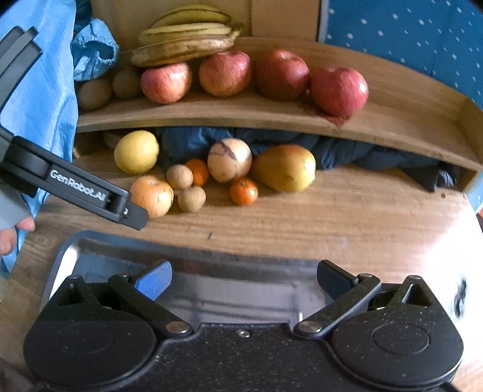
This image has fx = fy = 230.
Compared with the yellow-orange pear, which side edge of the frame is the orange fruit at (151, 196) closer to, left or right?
left
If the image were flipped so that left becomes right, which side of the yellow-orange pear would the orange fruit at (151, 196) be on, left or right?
right
